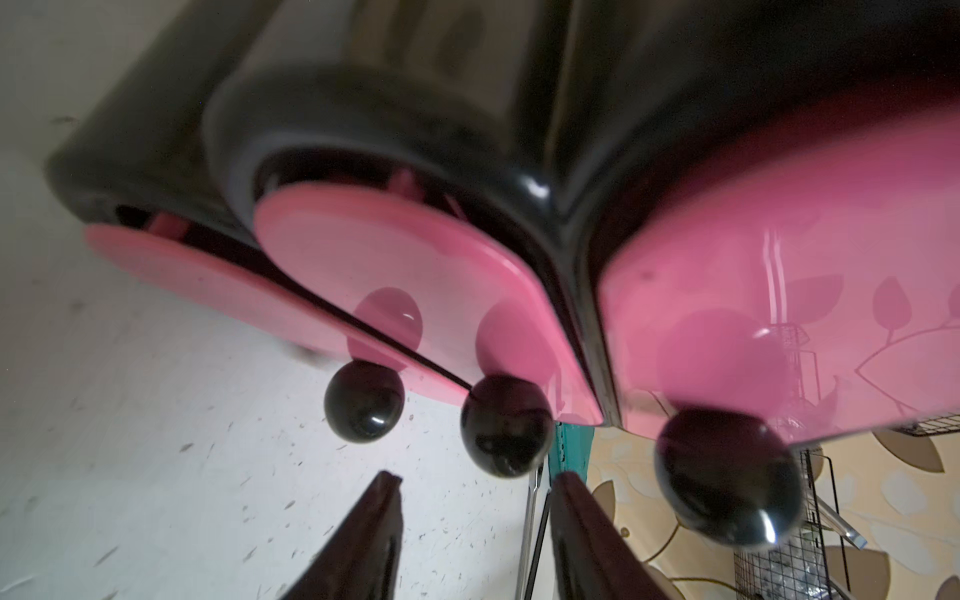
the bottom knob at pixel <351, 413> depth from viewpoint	12.1 centimetres
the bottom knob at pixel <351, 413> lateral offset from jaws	left by 4.6 centimetres
